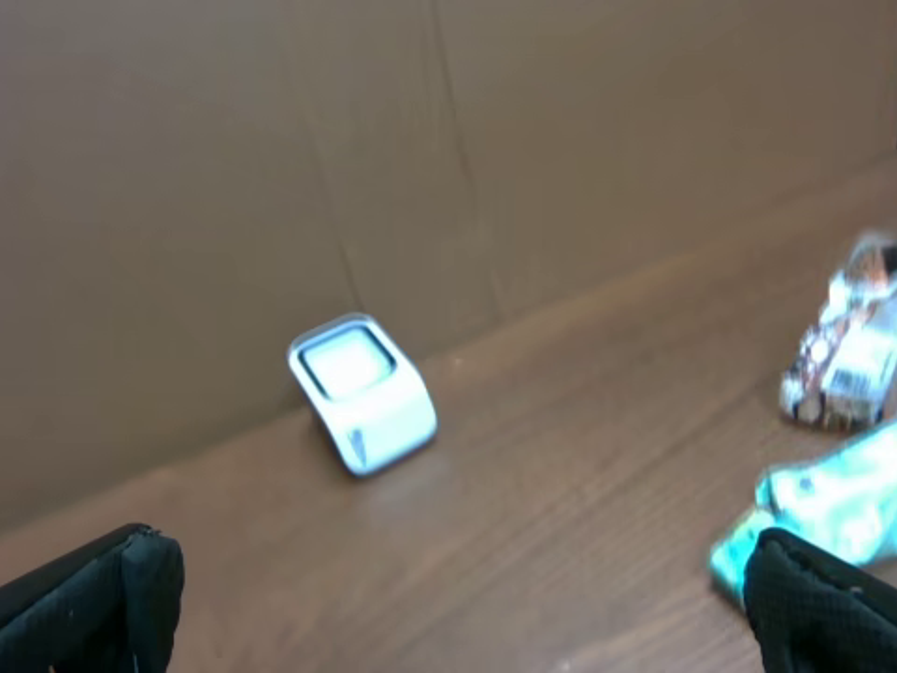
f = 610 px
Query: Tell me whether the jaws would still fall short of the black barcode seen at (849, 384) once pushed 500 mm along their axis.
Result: no
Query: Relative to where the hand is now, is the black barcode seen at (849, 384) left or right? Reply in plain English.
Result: The lateral correction needed for the black barcode seen at (849, 384) is to the right.
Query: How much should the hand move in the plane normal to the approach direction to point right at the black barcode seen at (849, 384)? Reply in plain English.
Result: The alignment correction needed for the black barcode seen at (849, 384) in gripper coordinates is 280 mm right and 147 mm down.
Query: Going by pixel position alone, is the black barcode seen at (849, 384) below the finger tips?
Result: No.
